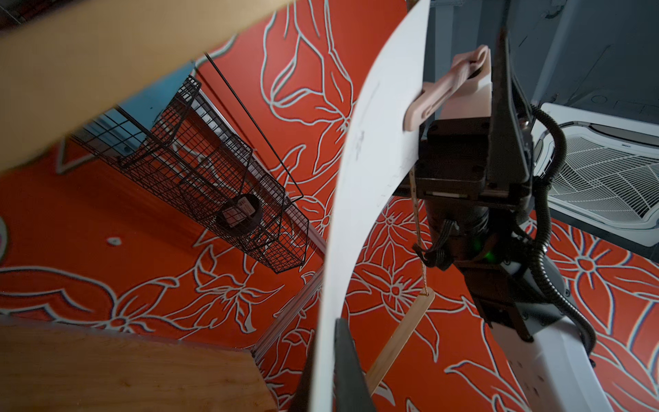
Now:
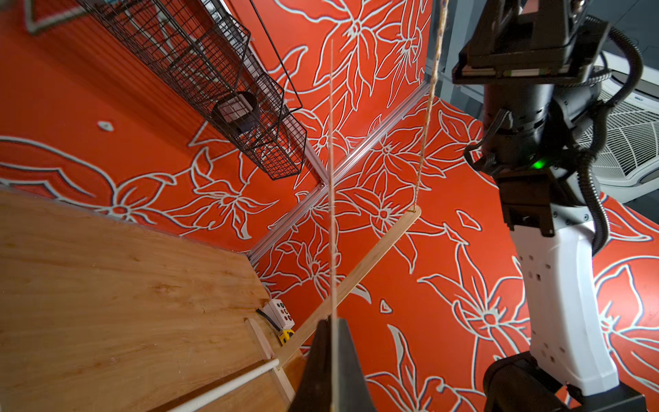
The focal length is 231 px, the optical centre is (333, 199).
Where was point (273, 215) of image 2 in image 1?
[278, 301]
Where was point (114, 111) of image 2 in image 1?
[124, 226]
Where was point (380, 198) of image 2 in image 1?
[390, 273]
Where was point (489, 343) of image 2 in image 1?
out of view
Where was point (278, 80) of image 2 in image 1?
[279, 177]
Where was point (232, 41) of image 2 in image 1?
[237, 153]
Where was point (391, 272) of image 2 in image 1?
[414, 362]
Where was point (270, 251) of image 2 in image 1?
[277, 343]
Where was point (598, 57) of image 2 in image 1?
moved
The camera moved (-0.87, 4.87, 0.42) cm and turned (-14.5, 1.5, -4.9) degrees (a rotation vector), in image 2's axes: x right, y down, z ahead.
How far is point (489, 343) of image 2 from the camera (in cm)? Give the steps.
Match in image 1: out of view, so can't triangulate
Estimated depth ~ 61.7 cm
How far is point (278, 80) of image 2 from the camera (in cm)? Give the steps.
Match in image 1: (279, 177)
Lens distortion: small, but non-square pixels can throw off triangulation
Estimated depth ~ 52.3 cm
